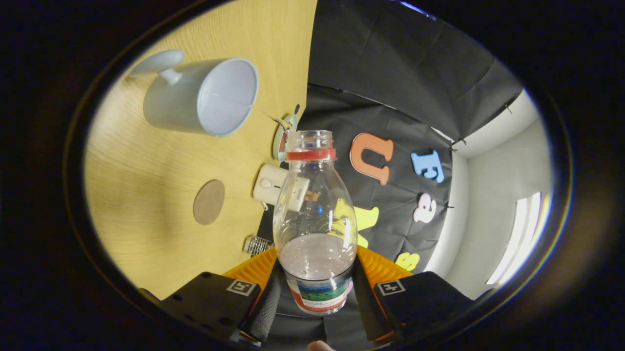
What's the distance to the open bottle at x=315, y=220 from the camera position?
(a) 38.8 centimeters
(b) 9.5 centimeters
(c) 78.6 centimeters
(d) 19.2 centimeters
b
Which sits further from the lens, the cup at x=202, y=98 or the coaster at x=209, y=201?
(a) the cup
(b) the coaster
b
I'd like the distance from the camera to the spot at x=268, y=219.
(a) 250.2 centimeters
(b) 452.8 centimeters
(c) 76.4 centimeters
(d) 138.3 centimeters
c
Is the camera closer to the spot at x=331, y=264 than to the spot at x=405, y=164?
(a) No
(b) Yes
b
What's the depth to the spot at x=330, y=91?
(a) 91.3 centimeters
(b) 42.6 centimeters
a
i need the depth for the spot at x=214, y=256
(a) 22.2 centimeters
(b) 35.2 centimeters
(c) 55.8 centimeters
b
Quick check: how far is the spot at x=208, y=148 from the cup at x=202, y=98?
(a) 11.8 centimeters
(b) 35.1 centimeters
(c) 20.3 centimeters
c
